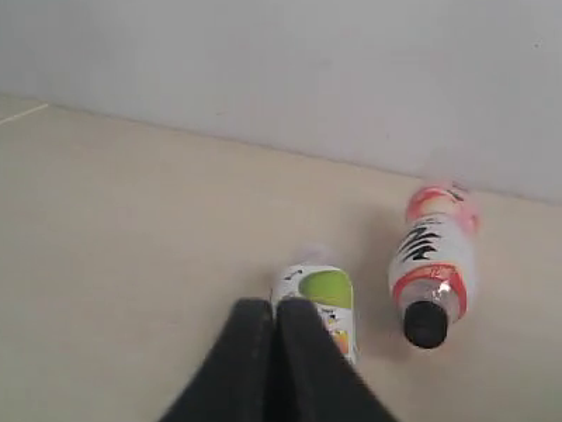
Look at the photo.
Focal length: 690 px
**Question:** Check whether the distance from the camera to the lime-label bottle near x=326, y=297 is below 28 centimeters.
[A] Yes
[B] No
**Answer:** B

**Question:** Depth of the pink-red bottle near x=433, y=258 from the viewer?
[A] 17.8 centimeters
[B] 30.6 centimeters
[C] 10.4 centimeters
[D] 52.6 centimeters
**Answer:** D

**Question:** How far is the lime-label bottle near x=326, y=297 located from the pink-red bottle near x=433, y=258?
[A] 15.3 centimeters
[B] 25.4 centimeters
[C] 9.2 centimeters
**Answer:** C

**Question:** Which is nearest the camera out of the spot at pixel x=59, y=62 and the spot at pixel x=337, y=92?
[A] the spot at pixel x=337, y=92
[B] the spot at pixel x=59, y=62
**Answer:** A

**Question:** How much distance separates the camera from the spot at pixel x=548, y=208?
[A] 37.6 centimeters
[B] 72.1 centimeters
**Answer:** B

